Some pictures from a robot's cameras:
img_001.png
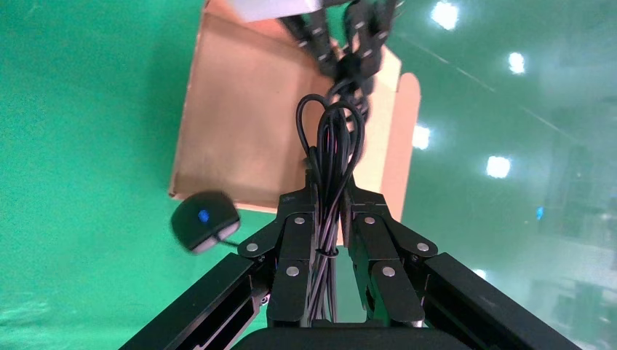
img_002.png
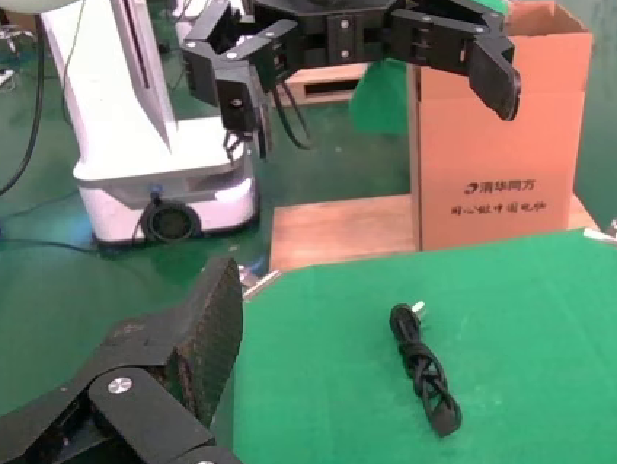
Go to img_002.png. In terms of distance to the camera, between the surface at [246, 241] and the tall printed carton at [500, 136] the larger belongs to the surface at [246, 241].
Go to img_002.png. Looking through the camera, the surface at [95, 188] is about 231.8 cm away.
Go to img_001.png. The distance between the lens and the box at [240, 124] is 42.0 cm.
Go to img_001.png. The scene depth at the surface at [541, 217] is 82.1 cm.
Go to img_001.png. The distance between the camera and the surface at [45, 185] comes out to 32.4 cm.
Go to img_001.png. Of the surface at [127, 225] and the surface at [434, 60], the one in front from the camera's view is the surface at [127, 225].
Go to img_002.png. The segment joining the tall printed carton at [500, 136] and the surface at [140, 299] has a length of 124.9 cm.
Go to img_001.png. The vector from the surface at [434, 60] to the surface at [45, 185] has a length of 61.8 cm.
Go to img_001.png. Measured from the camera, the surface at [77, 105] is 33.4 cm away.
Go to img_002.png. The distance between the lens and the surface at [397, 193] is 249.1 cm.
